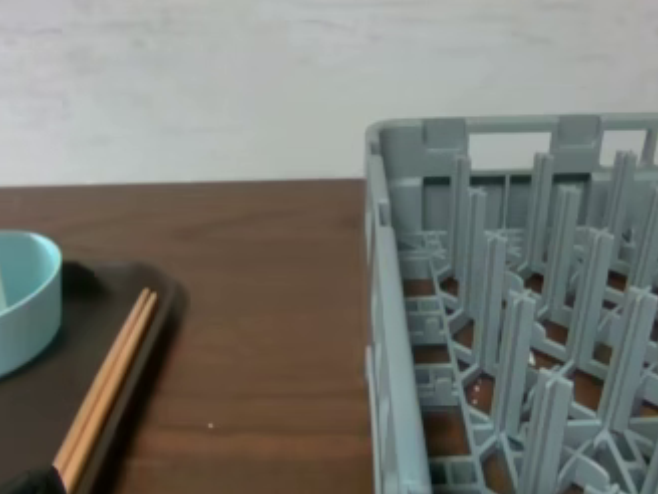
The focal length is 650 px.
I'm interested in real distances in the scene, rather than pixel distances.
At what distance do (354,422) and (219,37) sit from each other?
1.216 feet

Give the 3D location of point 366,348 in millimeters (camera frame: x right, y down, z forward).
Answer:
(23, 61, 390)

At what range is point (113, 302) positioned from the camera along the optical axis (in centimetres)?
44.3

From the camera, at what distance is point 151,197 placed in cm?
60.4

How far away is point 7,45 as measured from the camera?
58.3 cm

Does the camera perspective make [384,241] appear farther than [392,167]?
No

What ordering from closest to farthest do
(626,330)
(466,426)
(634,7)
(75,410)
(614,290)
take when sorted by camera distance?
1. (626,330)
2. (466,426)
3. (75,410)
4. (614,290)
5. (634,7)

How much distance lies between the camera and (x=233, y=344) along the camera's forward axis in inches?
15.92

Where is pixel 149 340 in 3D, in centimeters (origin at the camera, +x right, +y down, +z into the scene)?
(-10.7, 5.7, 39.9)

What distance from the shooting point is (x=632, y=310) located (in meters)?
0.266

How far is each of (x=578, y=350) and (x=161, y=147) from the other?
16.67 inches

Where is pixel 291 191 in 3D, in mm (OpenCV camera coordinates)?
(-33, -50, 601)

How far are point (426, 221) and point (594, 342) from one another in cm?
16.6

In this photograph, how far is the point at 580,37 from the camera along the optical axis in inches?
21.74

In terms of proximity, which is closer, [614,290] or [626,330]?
[626,330]

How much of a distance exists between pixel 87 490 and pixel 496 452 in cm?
18.9

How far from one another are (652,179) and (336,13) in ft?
0.944

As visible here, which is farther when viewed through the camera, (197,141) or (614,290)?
(197,141)

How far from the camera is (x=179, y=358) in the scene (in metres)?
0.395

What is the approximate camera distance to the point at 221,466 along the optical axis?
1.038 feet

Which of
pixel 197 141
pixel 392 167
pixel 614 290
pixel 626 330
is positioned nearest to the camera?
pixel 626 330

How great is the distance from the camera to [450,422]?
32.0 centimetres

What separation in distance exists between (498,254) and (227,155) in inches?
13.59
